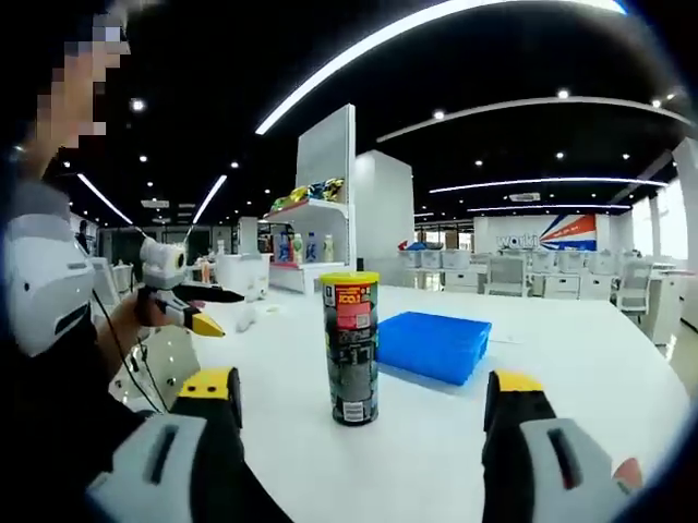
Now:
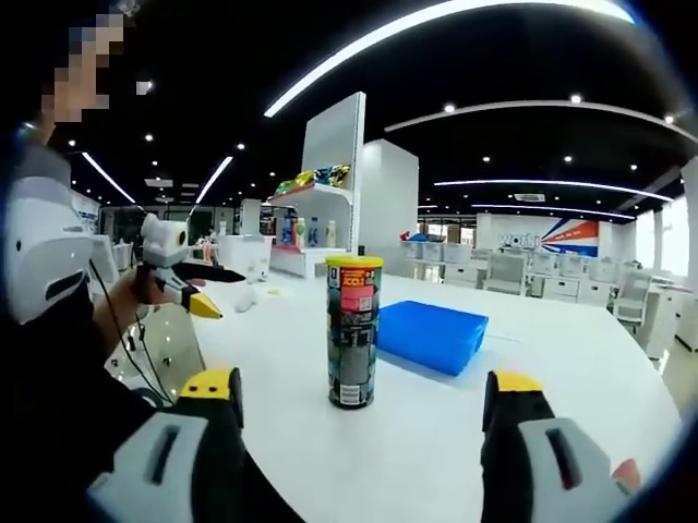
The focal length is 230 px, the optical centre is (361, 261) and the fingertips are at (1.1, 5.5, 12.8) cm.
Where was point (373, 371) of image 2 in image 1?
[375, 386]
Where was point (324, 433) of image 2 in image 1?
[328, 450]
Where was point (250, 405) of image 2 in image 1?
[250, 422]
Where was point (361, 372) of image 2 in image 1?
[363, 388]
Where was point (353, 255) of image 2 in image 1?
[351, 270]
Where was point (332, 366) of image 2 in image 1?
[333, 385]
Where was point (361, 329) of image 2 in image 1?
[360, 346]
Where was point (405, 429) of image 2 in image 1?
[410, 443]
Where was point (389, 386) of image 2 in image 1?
[393, 399]
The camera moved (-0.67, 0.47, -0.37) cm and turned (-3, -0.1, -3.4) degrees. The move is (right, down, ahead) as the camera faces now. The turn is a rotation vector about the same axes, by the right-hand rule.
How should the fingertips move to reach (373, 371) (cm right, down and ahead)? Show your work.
Match in image 1: (375, 386)
Lens distortion: too large to triangulate
Estimated depth ~ 28.1 cm
Right of the camera ~ 1.6 cm
Down from the camera ~ 14.5 cm
Offset = (right, down, depth) - fingertips = (1.6, 14.5, 28.1) - (1.1, 5.5, 12.8) = (0.5, 9.0, 15.3) cm
Between the fingers? no
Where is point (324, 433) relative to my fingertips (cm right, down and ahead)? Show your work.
Match in image 1: (328, 450)
Lens distortion: too large to triangulate
Estimated depth ~ 22.2 cm
Right of the camera ~ -4.5 cm
Down from the camera ~ 21.0 cm
Offset = (right, down, depth) - fingertips = (-4.5, 21.0, 22.2) - (1.1, 5.5, 12.8) = (-5.6, 15.5, 9.4) cm
Between the fingers? no
